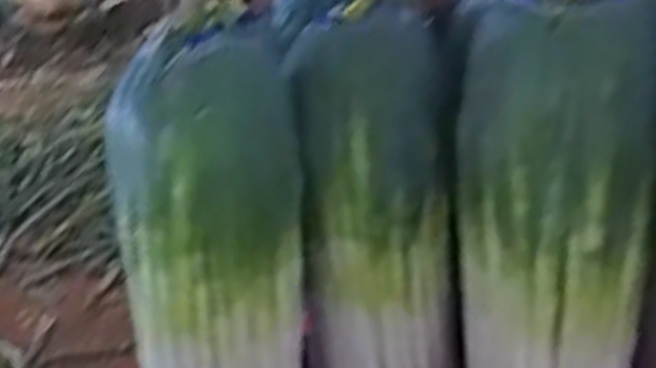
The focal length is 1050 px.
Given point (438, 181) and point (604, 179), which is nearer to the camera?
point (604, 179)

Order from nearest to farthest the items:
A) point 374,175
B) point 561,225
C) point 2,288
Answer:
1. point 561,225
2. point 374,175
3. point 2,288

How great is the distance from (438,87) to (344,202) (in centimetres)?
21.9

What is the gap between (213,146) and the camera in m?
1.44

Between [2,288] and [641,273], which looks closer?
[641,273]

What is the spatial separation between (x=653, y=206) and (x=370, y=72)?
1.520 feet

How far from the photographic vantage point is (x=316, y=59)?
1.72 meters

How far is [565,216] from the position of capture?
1.45 metres

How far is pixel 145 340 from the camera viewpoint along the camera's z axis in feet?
5.04

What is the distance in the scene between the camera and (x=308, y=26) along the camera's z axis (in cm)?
170.8

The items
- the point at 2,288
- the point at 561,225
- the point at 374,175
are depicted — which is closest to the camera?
the point at 561,225

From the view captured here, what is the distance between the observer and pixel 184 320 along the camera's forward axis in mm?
1514

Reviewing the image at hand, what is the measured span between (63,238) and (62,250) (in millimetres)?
51

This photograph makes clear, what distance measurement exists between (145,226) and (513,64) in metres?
0.53

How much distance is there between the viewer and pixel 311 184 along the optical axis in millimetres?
1568

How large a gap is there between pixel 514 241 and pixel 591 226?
102 millimetres

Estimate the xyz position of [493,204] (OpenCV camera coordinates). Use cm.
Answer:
(22.0, 2.8, 144.7)

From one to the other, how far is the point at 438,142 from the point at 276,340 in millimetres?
397

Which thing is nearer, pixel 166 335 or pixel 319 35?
pixel 166 335

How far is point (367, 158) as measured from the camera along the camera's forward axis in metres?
1.58

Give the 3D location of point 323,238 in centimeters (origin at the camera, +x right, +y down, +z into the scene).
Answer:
(-0.7, 8.4, 160.7)

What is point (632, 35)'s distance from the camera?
1466mm

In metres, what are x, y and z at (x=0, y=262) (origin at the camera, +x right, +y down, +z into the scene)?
(-0.829, 0.198, 2.595)
